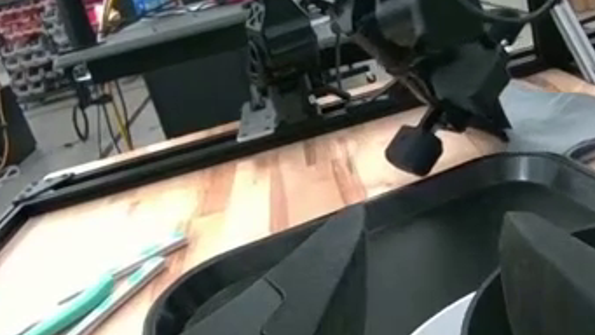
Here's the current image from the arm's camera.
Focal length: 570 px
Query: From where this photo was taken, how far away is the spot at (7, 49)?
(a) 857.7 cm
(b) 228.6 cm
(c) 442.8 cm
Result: (c) 442.8 cm
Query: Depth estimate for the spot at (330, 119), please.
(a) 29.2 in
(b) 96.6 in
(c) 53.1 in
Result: (a) 29.2 in
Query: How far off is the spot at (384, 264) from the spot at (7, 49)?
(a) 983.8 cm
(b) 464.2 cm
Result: (b) 464.2 cm
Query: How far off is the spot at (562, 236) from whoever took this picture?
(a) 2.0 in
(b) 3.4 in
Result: (b) 3.4 in
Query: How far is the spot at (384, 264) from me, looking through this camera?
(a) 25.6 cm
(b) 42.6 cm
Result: (b) 42.6 cm
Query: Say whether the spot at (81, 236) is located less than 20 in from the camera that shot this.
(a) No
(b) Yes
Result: (a) No
